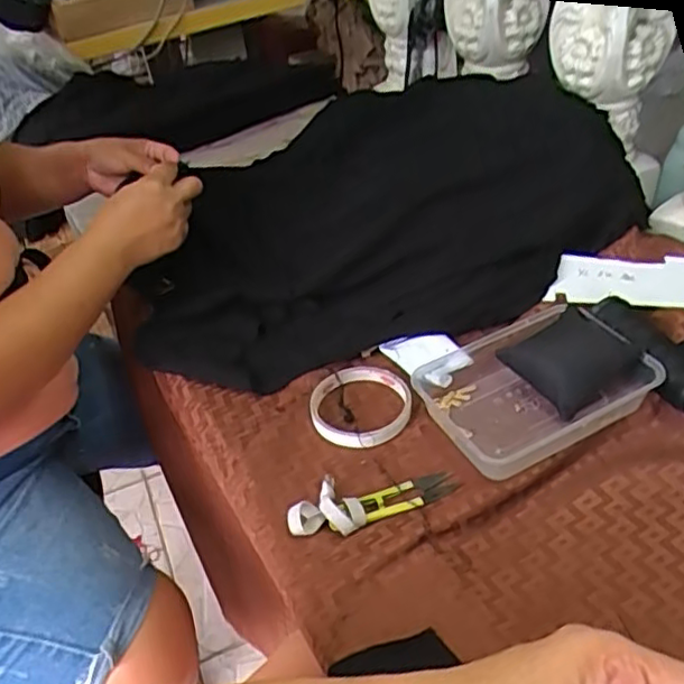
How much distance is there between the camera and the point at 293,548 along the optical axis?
0.482 m

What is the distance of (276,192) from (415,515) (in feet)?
1.339

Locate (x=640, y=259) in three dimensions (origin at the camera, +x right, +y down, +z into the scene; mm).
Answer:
(299, -82, 684)

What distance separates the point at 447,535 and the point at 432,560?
2.2 cm

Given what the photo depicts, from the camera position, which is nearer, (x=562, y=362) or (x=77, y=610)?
(x=562, y=362)

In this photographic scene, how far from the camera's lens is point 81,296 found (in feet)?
1.921

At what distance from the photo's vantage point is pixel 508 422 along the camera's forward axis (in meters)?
0.557

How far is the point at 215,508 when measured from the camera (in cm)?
85.9

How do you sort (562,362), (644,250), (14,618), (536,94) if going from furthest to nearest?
(536,94) → (644,250) → (14,618) → (562,362)

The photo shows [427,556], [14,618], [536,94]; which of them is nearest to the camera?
[427,556]

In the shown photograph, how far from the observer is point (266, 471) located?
1.755 ft

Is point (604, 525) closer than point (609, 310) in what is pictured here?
Yes

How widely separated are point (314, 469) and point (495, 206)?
1.072 feet

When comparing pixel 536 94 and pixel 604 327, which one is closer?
pixel 604 327

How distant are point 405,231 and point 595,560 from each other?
35.7cm

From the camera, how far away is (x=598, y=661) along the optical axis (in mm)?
237

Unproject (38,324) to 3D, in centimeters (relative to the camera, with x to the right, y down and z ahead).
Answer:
(-24.9, -1.4, 56.3)

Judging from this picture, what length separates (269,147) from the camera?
109.9 cm

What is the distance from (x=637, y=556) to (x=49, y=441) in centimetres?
58.9

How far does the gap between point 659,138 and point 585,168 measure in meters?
0.494

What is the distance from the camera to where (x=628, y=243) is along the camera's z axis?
2.313 feet

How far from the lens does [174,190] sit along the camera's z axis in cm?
65.6

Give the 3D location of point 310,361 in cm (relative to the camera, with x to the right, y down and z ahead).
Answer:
(-2.9, 1.8, 62.0)
